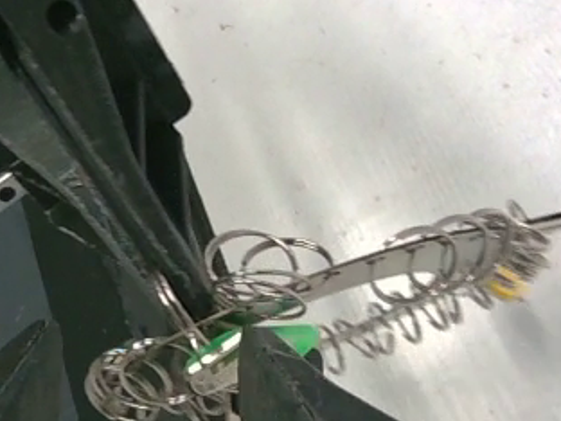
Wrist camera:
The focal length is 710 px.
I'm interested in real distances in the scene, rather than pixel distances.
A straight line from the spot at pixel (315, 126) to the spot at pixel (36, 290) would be 264mm long.
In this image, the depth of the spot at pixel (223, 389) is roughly 176mm.
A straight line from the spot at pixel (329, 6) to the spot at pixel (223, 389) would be 342mm long.
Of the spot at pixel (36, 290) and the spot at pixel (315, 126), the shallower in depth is the spot at pixel (315, 126).
